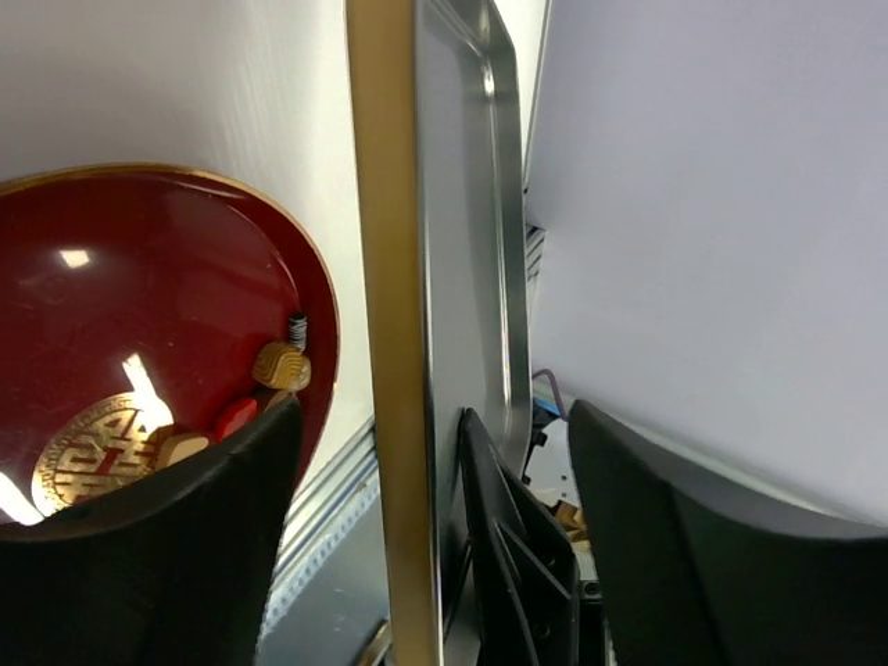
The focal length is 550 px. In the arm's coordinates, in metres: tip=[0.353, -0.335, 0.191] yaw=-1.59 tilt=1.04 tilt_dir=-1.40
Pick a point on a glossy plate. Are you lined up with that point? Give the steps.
Glossy plate: pixel (149, 276)
Where the gripper would land if lowered straight down: (63, 236)
Error right in the image ≈ 0.027 m
Error up in the image ≈ -0.036 m
Image right, in the arm's axes = (cos(yaw), sin(yaw)) = (cos(-1.59), sin(-1.59)) = (-0.019, -1.000)
Image up, in the arm's axes = (-sin(yaw), cos(yaw)) = (1.000, -0.019)
Move = error right · image right + error up · image up = 0.027 · (-0.019, -1.000) + (-0.036) · (1.000, -0.019) = (-0.037, -0.026) m
Goal = tip + move = (0.353, -0.335) + (-0.037, -0.026) = (0.316, -0.361) m
Distance to move = √((-0.037)² + (-0.026)²) = 0.045 m
Lined up (within 0.02 m)? 0.045 ≥ 0.02, so no
